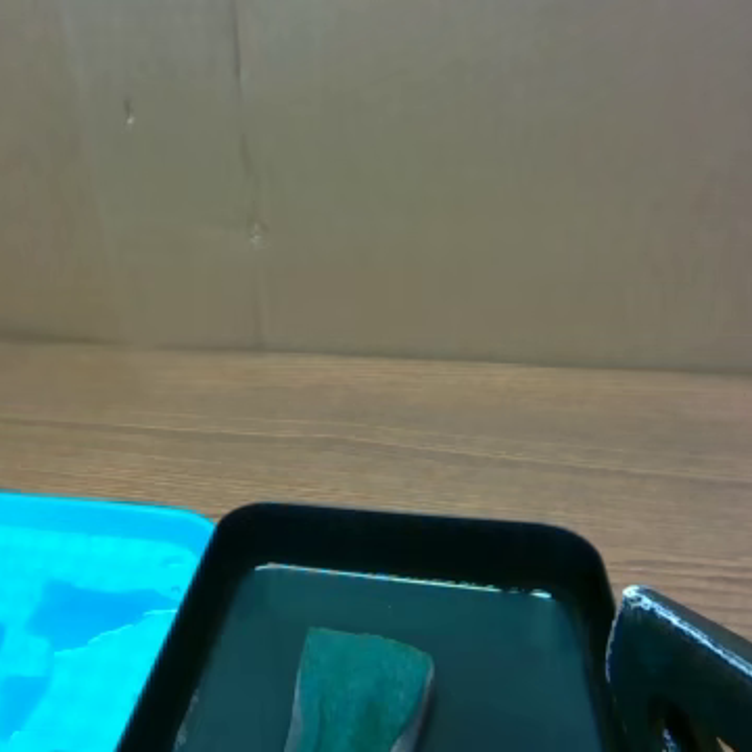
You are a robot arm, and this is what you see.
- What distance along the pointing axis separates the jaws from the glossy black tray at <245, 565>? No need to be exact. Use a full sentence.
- The forward distance from the fingertips along the gripper's axis to the glossy black tray at <245, 565> is 22 cm.
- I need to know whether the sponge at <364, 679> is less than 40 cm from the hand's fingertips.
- Yep
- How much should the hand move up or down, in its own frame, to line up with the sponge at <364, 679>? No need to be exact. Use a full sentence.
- For the arm to point straight at the sponge at <364, 679>, its up/down shift in the gripper's frame is 15 cm down.
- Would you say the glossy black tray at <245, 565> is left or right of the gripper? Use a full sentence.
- In the photo, the glossy black tray at <245, 565> is found to the left of the gripper.
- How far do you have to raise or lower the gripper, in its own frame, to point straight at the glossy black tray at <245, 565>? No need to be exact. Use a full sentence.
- The up/down offset of the glossy black tray at <245, 565> from the tool axis, in the gripper frame, is 17 cm down.
